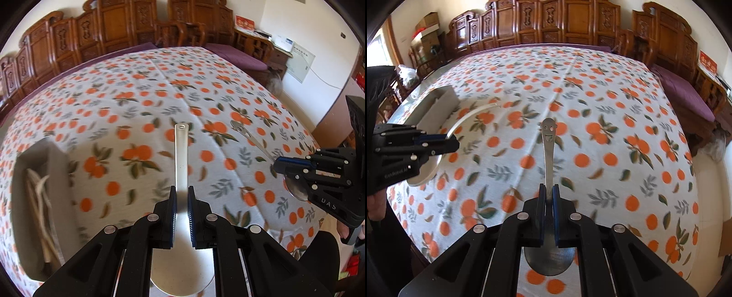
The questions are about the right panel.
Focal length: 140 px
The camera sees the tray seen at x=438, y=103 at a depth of 226 millimetres.
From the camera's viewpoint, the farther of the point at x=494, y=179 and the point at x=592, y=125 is the point at x=592, y=125.
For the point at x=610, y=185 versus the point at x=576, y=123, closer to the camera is the point at x=610, y=185.
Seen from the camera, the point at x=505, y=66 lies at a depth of 398 millimetres.
